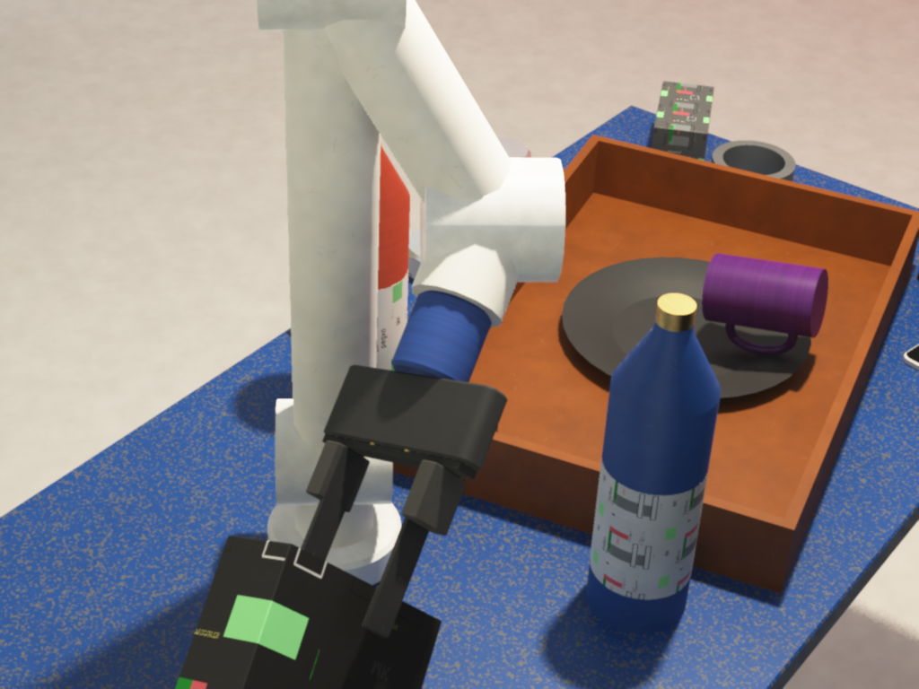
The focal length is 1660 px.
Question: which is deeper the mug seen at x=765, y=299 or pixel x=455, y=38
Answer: pixel x=455, y=38

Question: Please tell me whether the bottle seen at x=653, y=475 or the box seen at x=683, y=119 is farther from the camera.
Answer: The box.

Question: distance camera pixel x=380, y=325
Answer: I'd say 1.59 metres.

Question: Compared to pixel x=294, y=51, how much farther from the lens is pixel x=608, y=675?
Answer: Around 0.25 metres, I think.

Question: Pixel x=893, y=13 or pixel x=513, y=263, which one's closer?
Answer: Pixel x=513, y=263.

